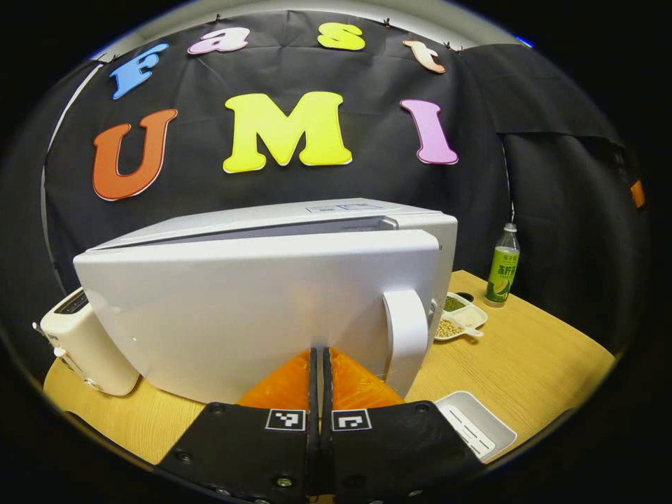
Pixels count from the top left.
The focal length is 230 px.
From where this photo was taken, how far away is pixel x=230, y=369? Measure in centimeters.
14 cm.
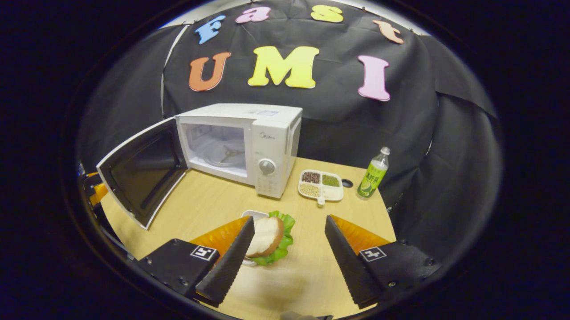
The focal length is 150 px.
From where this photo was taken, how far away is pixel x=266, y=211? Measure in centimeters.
37 cm.
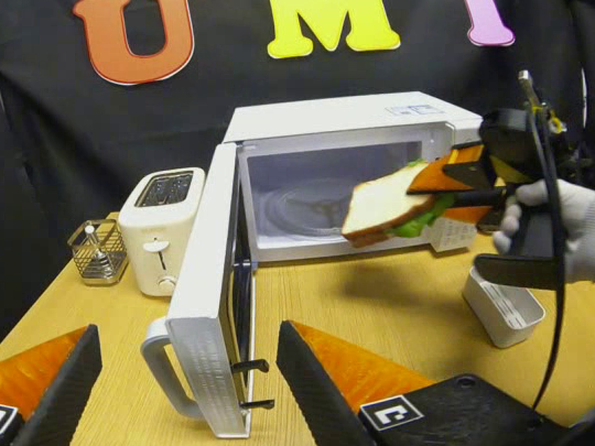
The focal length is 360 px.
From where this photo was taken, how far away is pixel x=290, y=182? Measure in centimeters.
64 cm.
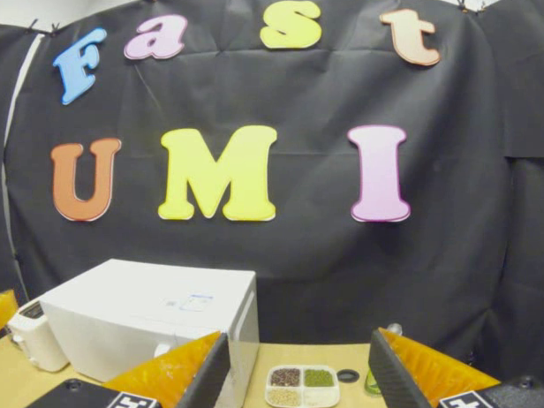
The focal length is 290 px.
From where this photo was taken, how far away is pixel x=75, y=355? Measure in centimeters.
41 cm.
